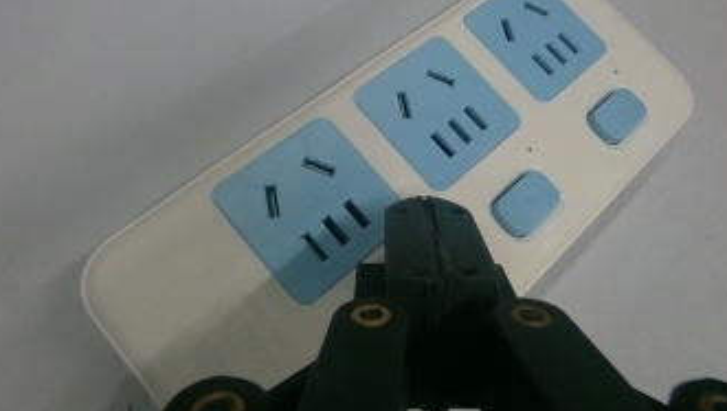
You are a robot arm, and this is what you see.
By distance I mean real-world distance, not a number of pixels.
- Euclidean distance the spot at pixel x=383, y=34 to the spot at pixel x=488, y=117: 0.060 metres
- excess range of the spot at pixel x=383, y=34 relative to the spot at pixel x=565, y=14: 0.024 metres
- the spot at pixel x=488, y=117 distance from viewpoint: 0.128 metres
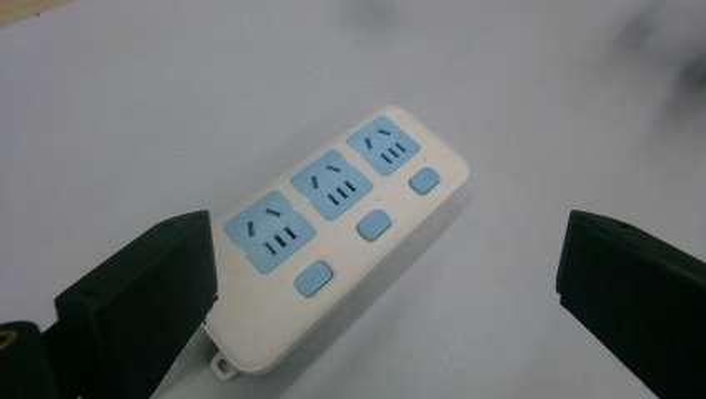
- Euclidean distance the spot at pixel x=515, y=19 to the spot at pixel x=513, y=110: 0.120 metres
- the spot at pixel x=513, y=110 distance from viewpoint: 0.285 metres
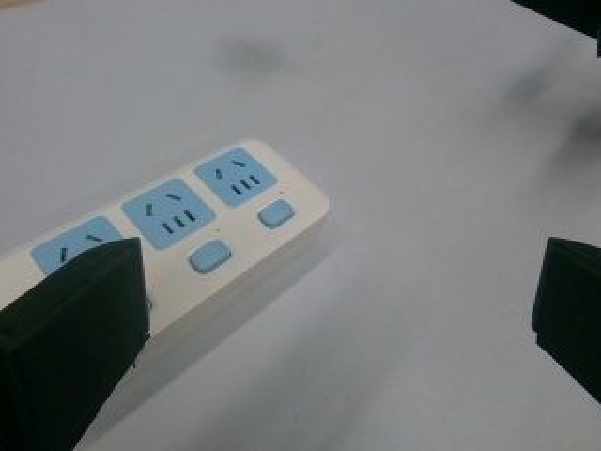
- Euclidean distance the spot at pixel x=252, y=158 to the spot at pixel x=74, y=280: 0.172 metres
- the spot at pixel x=352, y=62 distance from viewpoint: 0.368 metres
